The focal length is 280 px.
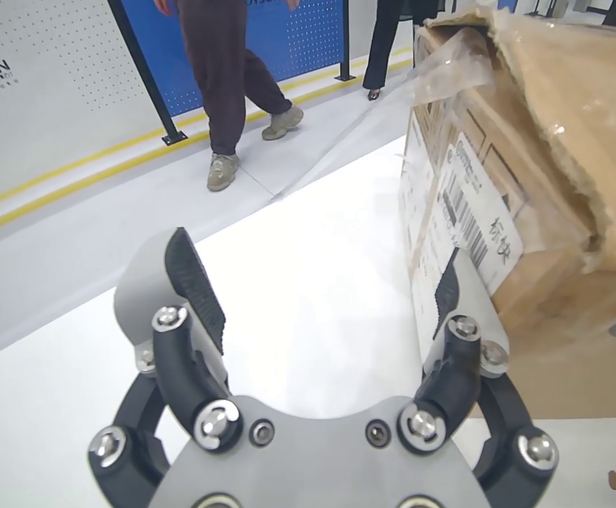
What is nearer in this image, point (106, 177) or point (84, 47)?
point (84, 47)

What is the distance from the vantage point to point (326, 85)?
2064 millimetres

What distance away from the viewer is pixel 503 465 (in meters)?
0.064

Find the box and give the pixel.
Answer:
(551,135)

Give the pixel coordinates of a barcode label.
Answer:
(478, 216)

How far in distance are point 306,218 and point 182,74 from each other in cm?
179.3

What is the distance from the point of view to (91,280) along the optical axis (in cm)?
110.2

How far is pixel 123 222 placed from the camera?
1.315 meters

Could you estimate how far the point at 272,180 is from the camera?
137.1 cm

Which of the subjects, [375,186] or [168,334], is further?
[375,186]

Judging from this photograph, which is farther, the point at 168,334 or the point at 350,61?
the point at 350,61

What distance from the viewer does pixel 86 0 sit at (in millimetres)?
1175

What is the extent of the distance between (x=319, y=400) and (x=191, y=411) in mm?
146

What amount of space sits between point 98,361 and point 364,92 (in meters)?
2.245

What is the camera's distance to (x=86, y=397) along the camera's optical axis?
0.212 meters

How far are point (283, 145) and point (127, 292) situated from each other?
1628mm

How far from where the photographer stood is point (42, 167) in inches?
59.41

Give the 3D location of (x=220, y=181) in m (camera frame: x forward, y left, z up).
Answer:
(1.344, 0.423, 0.354)

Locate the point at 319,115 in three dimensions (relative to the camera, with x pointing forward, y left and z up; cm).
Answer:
(177.7, -7.7, 91.4)
